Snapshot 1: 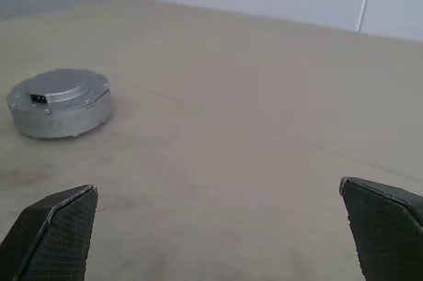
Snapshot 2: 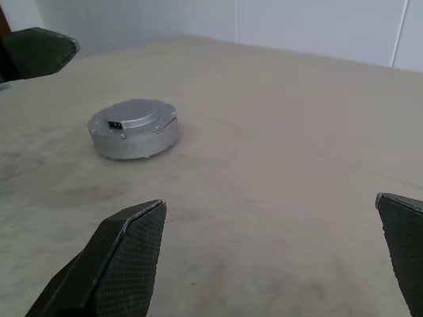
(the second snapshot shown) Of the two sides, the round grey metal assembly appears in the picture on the left.
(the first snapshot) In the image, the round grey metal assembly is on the left.
